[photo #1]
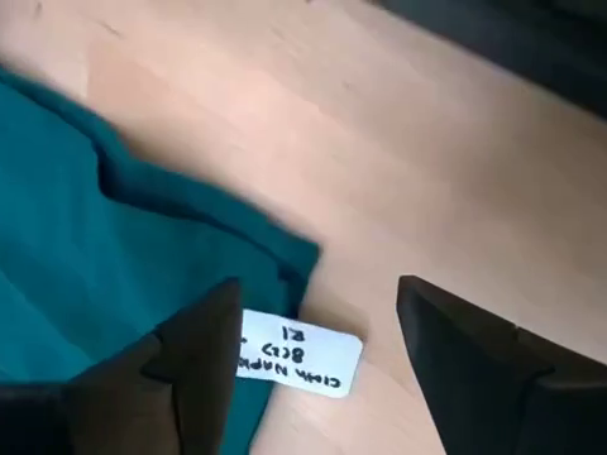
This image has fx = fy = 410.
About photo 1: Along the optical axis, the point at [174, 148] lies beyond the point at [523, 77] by 0.056 meters.
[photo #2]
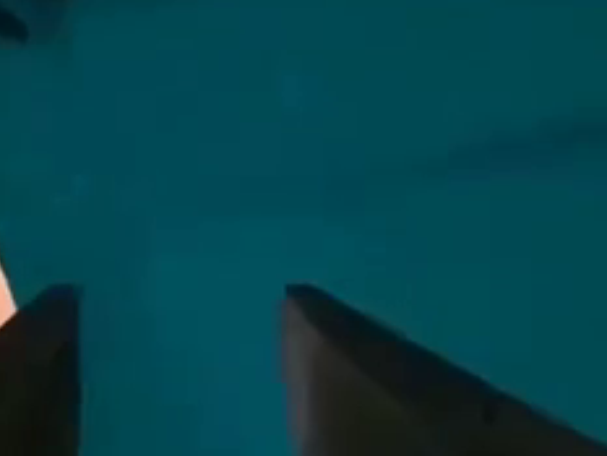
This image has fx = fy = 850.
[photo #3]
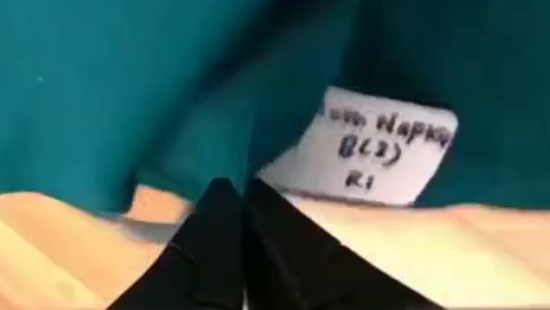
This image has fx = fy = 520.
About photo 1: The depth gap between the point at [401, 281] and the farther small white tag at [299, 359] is 0.037 meters.
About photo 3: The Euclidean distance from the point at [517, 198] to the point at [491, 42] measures 0.046 meters.
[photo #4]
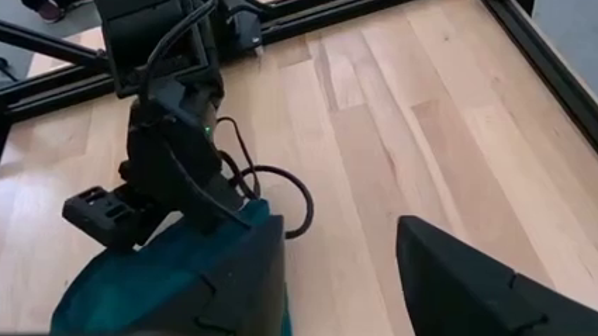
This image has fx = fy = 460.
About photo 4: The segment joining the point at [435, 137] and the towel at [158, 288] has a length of 0.331 meters.
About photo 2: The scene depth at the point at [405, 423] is 0.077 meters.
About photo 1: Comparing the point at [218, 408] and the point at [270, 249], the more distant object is the point at [270, 249].
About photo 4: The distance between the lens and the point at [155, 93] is 0.316 meters.
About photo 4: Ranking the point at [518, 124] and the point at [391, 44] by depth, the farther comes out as the point at [391, 44].
